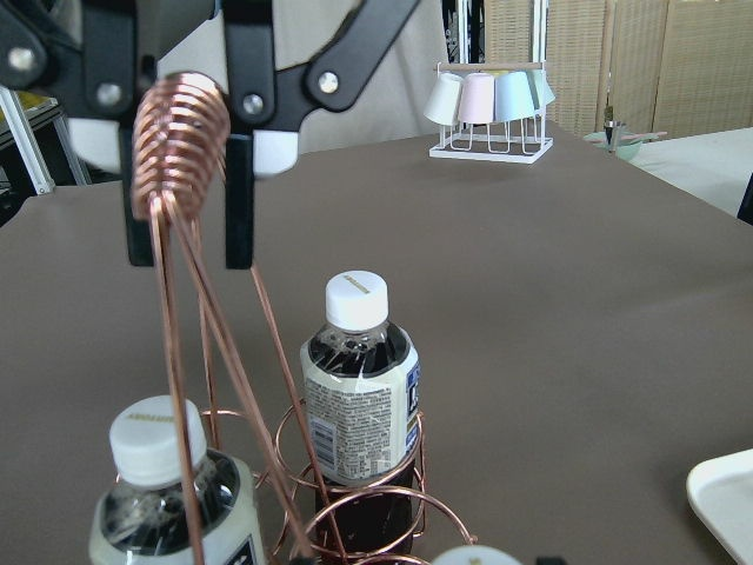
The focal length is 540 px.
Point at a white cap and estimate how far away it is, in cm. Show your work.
Position in the image: (357, 293)
Edges: (326, 300), (387, 300)
Size in pixels = 387 - 326 = 61 px
Actual size ≈ 3.0 cm
Distance = focal length · actual size / size in pixels = 540 · 3.0 / 61 = 26.6 cm
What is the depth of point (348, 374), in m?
0.265
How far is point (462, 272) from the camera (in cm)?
71.1
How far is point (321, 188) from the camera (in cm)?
106.3
